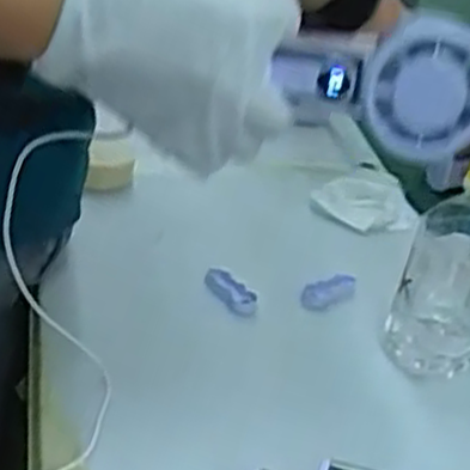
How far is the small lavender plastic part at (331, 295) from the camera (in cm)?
69.1
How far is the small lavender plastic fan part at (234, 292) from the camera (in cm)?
67.5
